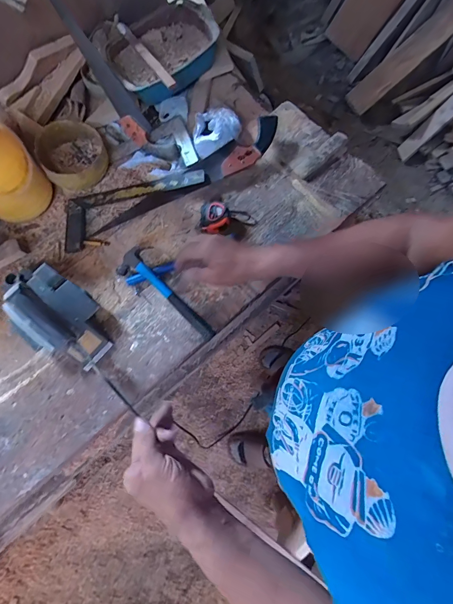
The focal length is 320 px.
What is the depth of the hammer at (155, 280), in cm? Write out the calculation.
Opposite edges: (120, 265), (215, 333)
Physical size across the line of sight ≈ 25.7 cm
Size in the image = √((215 − 120)² + (333 − 265)²) = 117 px
Depth = focal length × physical size ÷ size in the image = 320 × 25.7 ÷ 117 = 70.3 cm
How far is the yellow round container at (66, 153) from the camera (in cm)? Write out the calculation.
Opposite edges: (35, 157), (108, 157)
Physical size across the line of sight ≈ 18.5 cm
Size in the image = 108 − 35 = 73 px
Depth = focal length × physical size ÷ size in the image = 320 × 18.5 ÷ 73 = 81.1 cm
